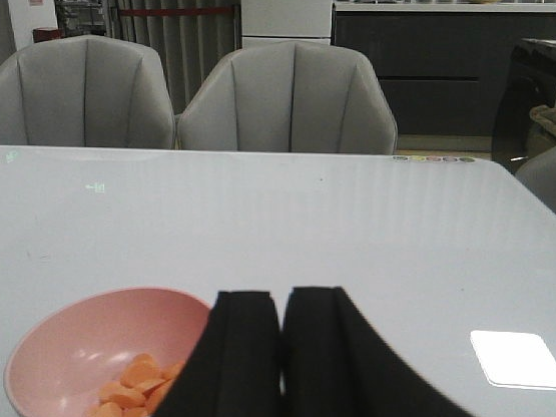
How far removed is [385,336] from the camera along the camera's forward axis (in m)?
0.427

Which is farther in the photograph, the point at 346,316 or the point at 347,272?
the point at 347,272

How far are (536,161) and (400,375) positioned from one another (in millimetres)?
825

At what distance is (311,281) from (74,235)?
293 mm

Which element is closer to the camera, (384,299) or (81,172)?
(384,299)

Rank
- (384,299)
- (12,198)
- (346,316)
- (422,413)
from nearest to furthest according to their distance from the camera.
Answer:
(422,413) < (346,316) < (384,299) < (12,198)

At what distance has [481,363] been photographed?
1.313 feet

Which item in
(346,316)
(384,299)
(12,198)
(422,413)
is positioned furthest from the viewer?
(12,198)

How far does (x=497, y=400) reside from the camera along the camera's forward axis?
1.198 ft

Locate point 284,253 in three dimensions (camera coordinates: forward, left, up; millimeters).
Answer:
(557, -7, -50)

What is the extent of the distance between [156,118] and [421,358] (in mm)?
845

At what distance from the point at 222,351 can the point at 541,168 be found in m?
0.810

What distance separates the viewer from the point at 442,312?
1.511 feet

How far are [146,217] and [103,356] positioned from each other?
11.40 inches

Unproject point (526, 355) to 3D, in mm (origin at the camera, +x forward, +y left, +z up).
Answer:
(410, -201, -118)

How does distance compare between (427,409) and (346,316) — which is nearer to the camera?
(427,409)

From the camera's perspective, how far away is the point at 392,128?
101.9cm

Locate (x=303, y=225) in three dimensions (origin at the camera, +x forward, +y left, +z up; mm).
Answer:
(625, -32, -21)

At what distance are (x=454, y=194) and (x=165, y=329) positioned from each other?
490mm

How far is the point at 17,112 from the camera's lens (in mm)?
1142

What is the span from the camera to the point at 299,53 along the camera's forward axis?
115.8 centimetres

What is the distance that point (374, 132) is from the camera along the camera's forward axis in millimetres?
1041

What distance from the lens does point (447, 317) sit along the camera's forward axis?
1.491ft
